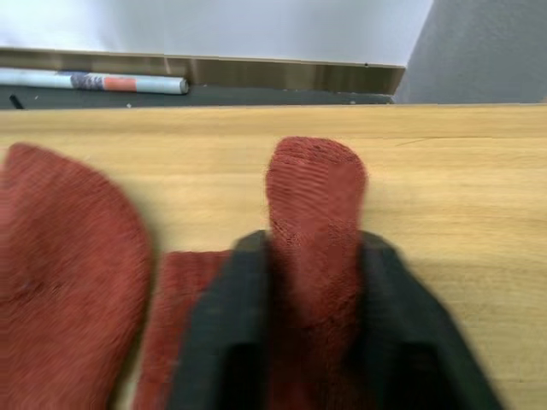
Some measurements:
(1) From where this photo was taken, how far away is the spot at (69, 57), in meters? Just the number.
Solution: 0.913
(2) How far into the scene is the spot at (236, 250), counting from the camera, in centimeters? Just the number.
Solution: 8.2
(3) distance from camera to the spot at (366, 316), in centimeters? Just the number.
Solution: 7.3
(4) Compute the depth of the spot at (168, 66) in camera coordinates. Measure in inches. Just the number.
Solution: 36.5
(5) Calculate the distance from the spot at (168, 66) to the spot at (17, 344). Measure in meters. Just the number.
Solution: 0.969
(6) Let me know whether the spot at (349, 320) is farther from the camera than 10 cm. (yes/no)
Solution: No.
